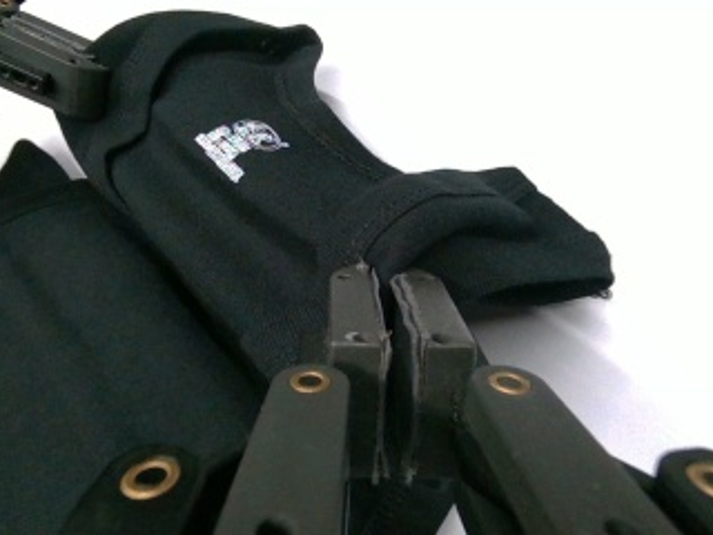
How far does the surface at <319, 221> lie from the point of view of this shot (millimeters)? 126 millimeters.
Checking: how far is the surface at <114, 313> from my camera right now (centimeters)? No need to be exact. 19 centimeters.
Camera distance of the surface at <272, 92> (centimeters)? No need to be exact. 18 centimeters.
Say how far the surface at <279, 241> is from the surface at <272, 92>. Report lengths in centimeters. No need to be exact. 7 centimeters.
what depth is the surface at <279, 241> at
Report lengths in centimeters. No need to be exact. 13 centimeters.
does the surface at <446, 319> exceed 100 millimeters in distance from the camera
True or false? False.
